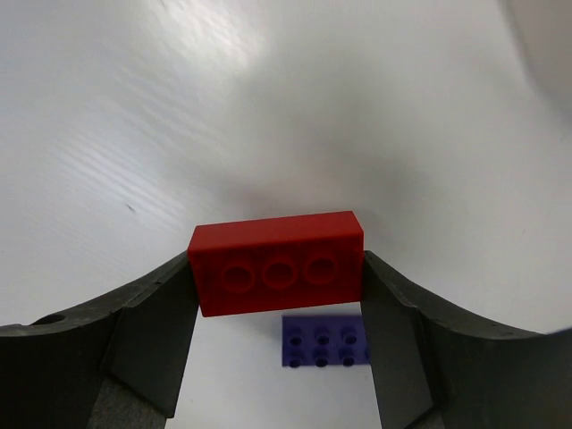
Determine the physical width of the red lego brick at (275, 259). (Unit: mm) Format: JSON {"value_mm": 36}
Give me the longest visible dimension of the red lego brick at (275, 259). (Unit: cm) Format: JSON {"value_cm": 6.4}
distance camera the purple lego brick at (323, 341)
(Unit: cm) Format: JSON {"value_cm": 20.3}
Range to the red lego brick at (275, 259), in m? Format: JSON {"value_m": 0.127}
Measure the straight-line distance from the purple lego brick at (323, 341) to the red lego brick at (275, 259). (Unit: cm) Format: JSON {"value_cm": 9.9}
